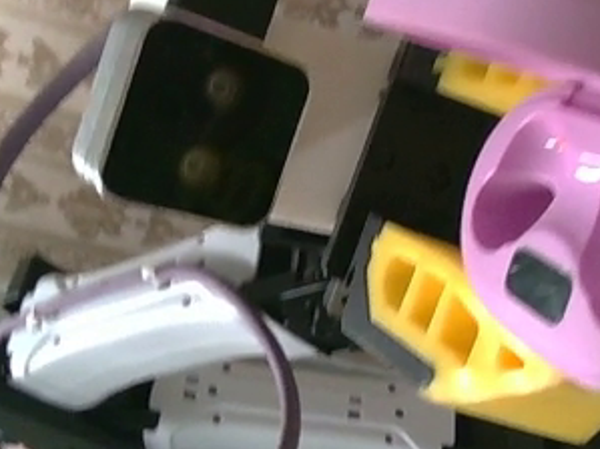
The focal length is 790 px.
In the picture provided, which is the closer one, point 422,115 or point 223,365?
point 422,115

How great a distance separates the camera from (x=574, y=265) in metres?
0.110

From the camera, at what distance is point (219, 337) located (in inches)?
14.77

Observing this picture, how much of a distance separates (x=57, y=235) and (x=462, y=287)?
29.54 inches

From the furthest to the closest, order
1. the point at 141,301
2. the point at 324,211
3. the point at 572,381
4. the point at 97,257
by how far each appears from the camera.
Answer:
the point at 97,257
the point at 141,301
the point at 324,211
the point at 572,381

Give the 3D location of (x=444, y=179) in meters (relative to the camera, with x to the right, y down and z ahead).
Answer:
(0.035, -0.011, 0.188)

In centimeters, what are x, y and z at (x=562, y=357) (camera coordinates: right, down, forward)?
(3.8, 1.9, 11.0)

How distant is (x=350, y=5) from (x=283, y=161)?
0.549 meters

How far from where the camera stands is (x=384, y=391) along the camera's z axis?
546 millimetres

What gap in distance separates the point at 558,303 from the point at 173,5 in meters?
0.110

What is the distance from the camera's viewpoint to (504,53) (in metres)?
0.086

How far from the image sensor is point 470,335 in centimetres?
14.2

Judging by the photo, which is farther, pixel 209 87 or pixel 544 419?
pixel 209 87

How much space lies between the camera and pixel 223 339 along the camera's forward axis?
37.6cm

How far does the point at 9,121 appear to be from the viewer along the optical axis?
76.7 centimetres

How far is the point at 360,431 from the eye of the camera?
52.7 cm

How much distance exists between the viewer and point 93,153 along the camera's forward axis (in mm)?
167

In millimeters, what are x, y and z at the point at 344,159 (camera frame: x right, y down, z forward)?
(12, -17, 203)

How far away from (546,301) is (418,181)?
0.077 m

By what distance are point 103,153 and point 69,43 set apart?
0.601 meters

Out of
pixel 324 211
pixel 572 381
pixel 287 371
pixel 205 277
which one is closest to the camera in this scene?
pixel 572 381

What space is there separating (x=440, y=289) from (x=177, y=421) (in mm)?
371

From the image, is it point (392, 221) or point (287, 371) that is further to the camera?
point (287, 371)
